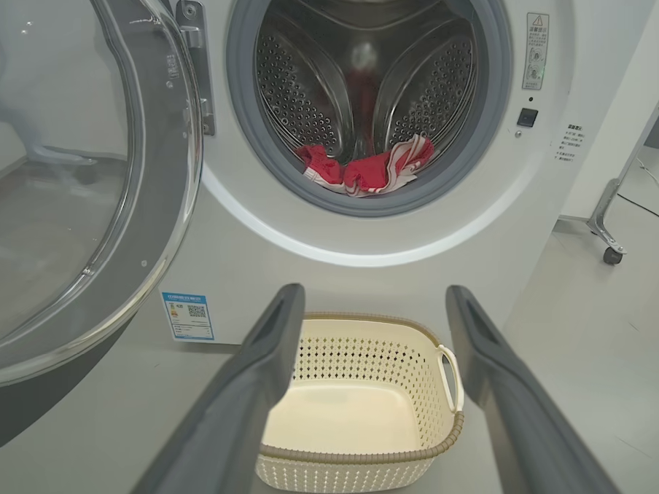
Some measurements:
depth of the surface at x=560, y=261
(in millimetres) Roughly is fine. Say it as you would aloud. Nine hundred thirty-nine millimetres
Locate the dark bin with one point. Dark bin not visible
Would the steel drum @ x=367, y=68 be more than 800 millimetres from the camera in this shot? No
